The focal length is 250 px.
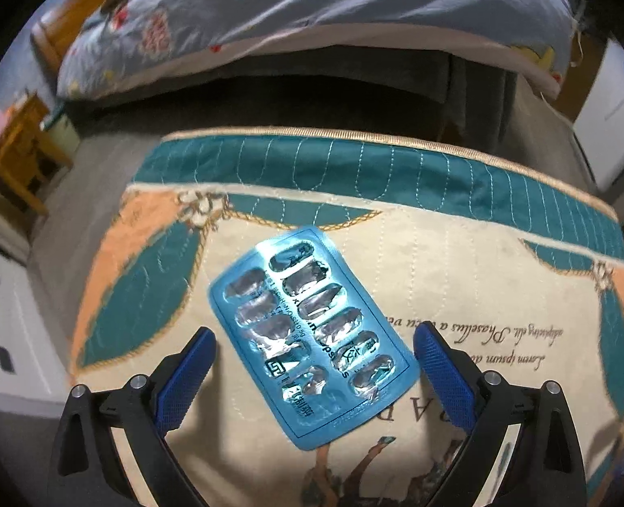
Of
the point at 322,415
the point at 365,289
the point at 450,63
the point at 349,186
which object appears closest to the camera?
the point at 322,415

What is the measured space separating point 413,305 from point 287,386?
0.234ft

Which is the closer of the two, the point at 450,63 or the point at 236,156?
the point at 236,156

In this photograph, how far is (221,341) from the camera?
0.115 meters

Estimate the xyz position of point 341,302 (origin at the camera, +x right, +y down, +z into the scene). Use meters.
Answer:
(0.013, 0.022, 0.110)

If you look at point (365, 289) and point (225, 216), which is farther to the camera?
point (225, 216)

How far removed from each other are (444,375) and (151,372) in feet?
0.482

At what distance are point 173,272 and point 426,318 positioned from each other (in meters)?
0.144

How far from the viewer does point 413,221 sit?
5.25 inches

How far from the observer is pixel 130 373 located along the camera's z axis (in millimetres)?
109

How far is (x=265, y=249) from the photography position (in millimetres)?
126

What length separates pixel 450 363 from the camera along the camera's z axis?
2.94 inches

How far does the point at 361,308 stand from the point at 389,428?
0.200 ft

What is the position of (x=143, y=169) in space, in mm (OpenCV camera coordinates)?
(-150, -75, 177)

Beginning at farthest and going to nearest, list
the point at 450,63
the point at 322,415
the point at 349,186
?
the point at 450,63, the point at 349,186, the point at 322,415

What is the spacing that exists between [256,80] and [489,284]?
843 mm

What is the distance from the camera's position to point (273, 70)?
1.308ft

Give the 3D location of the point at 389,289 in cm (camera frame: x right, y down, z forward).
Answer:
(3.9, 1.8, 11.9)

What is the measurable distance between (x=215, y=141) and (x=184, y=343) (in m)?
0.143

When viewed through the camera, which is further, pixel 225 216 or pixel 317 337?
pixel 225 216

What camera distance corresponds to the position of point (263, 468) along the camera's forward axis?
86 mm

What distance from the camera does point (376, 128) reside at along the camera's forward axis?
499 mm

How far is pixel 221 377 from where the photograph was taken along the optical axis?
108 millimetres
